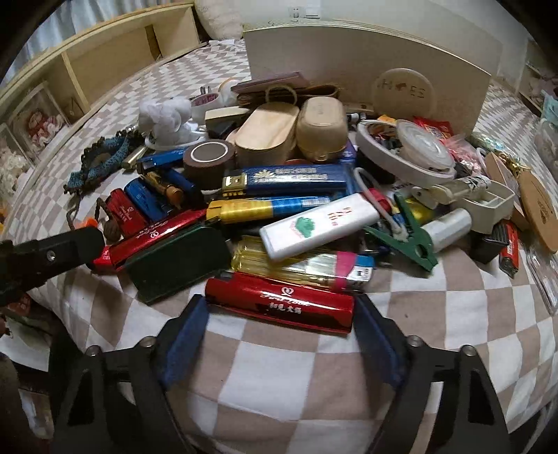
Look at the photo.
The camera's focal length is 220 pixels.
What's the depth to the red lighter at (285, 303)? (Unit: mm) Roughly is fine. 103
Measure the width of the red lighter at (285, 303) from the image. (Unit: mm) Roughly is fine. 21
